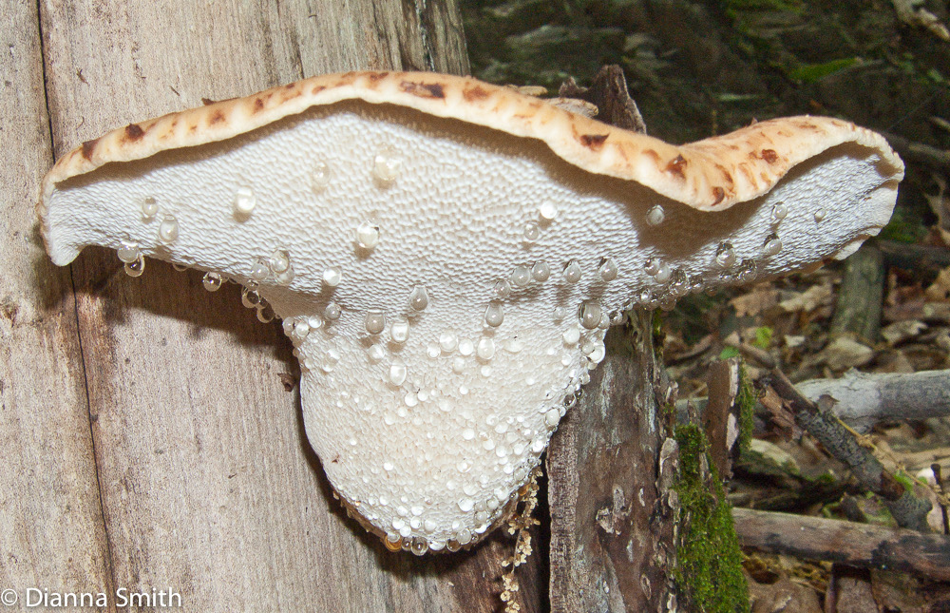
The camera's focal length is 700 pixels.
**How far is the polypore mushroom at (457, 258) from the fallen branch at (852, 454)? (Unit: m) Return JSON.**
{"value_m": 0.239}

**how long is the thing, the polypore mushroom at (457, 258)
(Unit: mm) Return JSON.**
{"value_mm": 195}

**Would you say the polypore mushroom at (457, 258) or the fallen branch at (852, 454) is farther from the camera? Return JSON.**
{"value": "fallen branch"}

